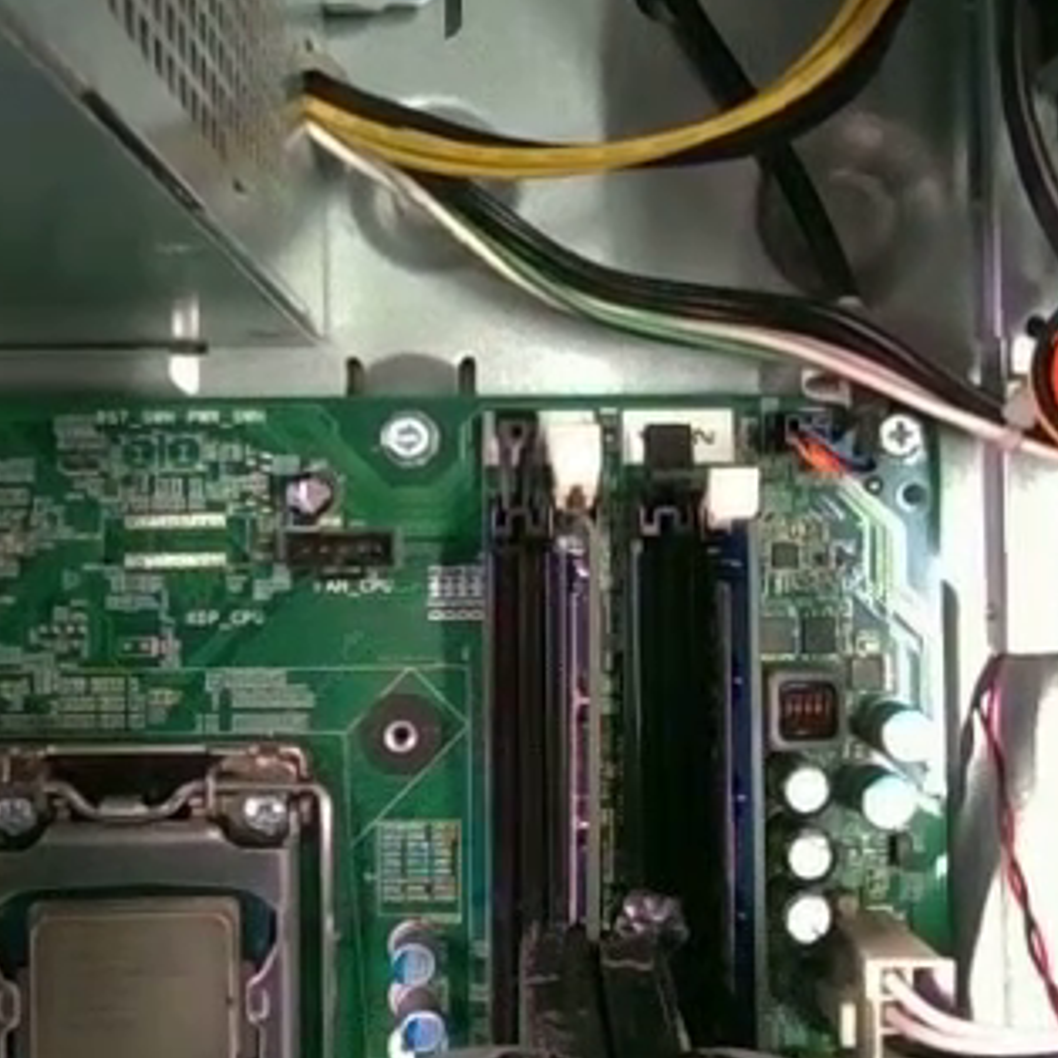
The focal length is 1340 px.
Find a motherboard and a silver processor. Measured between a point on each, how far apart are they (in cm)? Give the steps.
Motherboard: pixel (116, 618), depth ≈ 19.6 cm
Silver processor: pixel (136, 1012), depth ≈ 18.8 cm
Gap in the image plane ≈ 5.5 cm
Depth gap = 19.6 - 18.8 = 0.8 cm
Straight-line distance = √(gap in the image plane² + depth gap²) = √(5.5² + 0.8²) = 5.6 cm
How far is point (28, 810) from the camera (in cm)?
19.1
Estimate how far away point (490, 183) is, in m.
0.20
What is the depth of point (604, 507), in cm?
19.4
